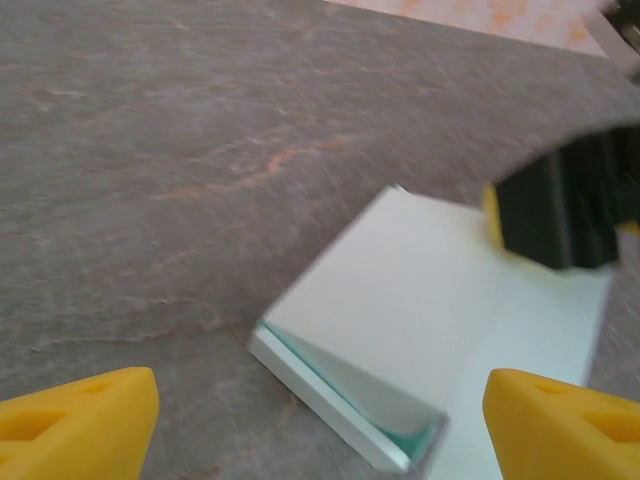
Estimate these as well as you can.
The distance from the camera to the spot at (x=292, y=313) comes out to 207 mm.
The camera sees the spot at (x=400, y=217) at a depth of 256 mm.
The spot at (x=60, y=232) appears at a camera distance of 248 mm.
The distance separating the spot at (x=400, y=217) and the spot at (x=550, y=300) is roughly 99 mm.
Compared with the spot at (x=550, y=300), the spot at (x=259, y=39) is farther from the lens by 221 mm.
